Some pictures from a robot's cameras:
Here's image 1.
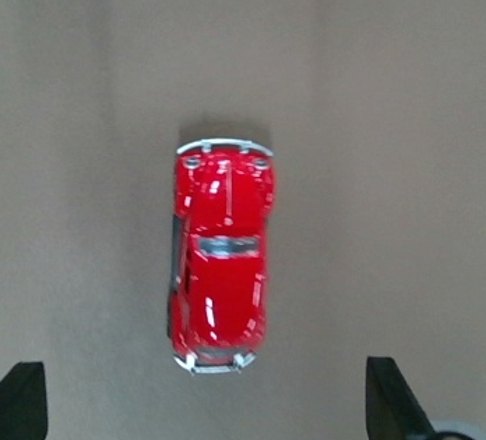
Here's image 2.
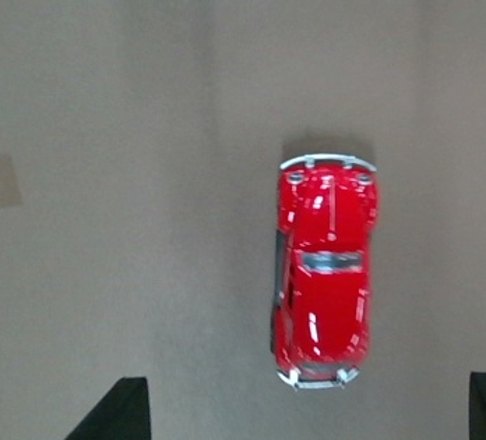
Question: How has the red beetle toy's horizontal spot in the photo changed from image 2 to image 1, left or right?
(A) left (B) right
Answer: A

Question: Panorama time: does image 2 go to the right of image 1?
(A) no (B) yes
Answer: A

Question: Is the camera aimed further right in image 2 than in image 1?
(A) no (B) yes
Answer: A

